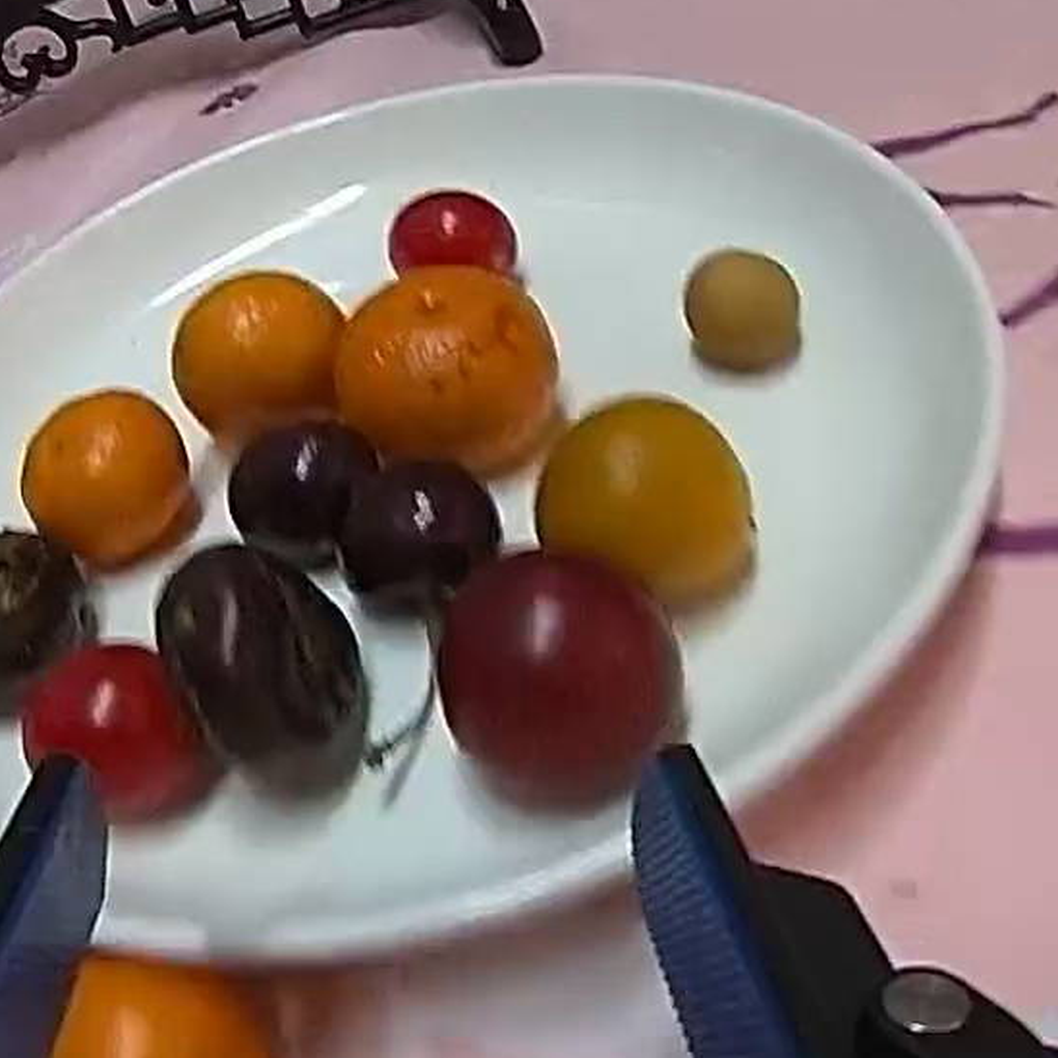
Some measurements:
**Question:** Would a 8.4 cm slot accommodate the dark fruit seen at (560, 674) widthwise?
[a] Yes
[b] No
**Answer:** a

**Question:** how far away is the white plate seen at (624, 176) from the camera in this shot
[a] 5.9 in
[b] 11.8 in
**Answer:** b

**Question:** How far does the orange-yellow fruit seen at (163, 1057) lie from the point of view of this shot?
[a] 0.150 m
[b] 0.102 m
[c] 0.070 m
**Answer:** a

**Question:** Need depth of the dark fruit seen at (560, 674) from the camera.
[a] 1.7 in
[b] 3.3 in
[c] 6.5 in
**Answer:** c

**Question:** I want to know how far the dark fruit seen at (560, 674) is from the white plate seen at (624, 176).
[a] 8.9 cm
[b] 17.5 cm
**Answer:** b

